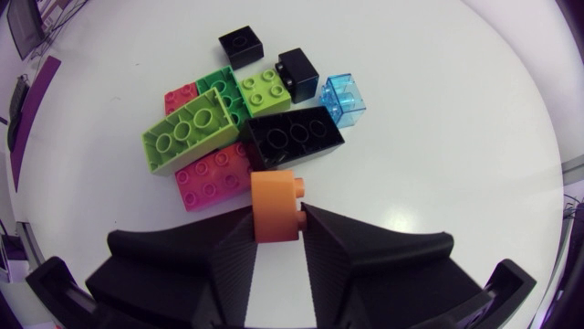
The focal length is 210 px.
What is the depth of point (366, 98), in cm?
17.0
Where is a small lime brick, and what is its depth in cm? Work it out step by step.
Pixel: (265, 90)
Edges: (245, 102), (283, 87)
Size in the image = √((283 − 245)² + (102 − 87)²) = 41 px
Physical size ≈ 3.1 cm
Depth = focal length × physical size ÷ size in the image = 210 × 3.1 ÷ 41 = 15.9 cm
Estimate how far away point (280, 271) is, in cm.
13.6
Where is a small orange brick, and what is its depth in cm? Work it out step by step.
Pixel: (276, 206)
Edges: (276, 170), (281, 242)
Size in the image = √((281 − 276)² + (242 − 170)²) = 72 px
Physical size ≈ 3.8 cm
Depth = focal length × physical size ÷ size in the image = 210 × 3.8 ÷ 72 = 11.1 cm
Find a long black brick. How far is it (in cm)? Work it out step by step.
Pixel: (292, 137)
Edges: (291, 110), (301, 158)
Size in the image = √((301 − 291)² + (158 − 110)²) = 49 px
Physical size ≈ 3.2 cm
Depth = focal length × physical size ÷ size in the image = 210 × 3.2 ÷ 49 = 13.7 cm
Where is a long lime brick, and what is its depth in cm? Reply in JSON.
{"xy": [187, 135], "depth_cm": 11.9}
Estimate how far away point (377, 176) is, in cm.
15.3
